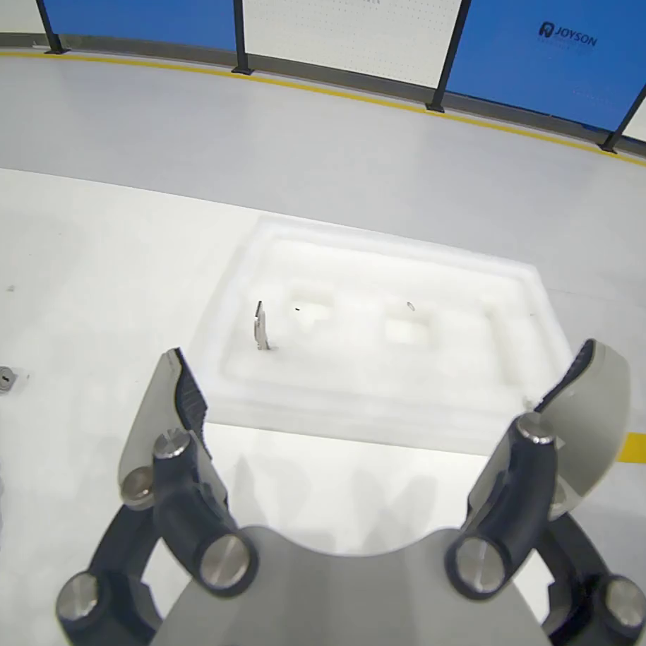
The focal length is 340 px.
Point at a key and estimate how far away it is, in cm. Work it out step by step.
Pixel: (260, 323)
Edges: (257, 306), (264, 350)
Apparent span = √((264 − 257)² + (350 − 306)²) = 45 px
Physical span ≈ 3.4 cm
Depth = focal length × physical span ÷ apparent span = 340 × 3.4 ÷ 45 = 25.7 cm
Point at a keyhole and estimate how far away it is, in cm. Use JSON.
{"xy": [5, 378], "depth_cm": 23.5}
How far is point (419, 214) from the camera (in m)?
1.830
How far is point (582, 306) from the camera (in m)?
1.473
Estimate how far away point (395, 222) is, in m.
1.747
